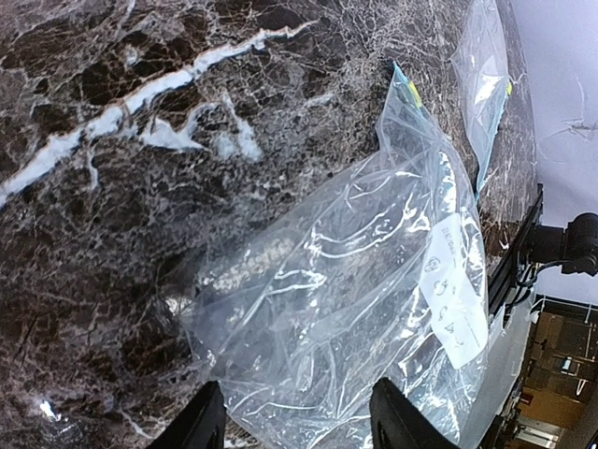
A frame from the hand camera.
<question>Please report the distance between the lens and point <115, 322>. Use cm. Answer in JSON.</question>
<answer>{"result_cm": 8.7}</answer>
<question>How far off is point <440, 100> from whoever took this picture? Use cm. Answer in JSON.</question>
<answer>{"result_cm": 19.9}</answer>
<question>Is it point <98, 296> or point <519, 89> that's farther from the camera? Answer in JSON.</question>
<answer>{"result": "point <519, 89>"}</answer>
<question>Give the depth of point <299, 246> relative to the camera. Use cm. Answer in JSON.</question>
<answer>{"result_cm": 12.7}</answer>
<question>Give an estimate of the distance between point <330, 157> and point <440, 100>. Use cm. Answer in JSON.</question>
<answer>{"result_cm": 12.4}</answer>
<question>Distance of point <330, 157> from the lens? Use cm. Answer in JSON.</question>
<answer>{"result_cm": 13.7}</answer>
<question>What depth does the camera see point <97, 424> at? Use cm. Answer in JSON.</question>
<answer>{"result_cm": 8.3}</answer>
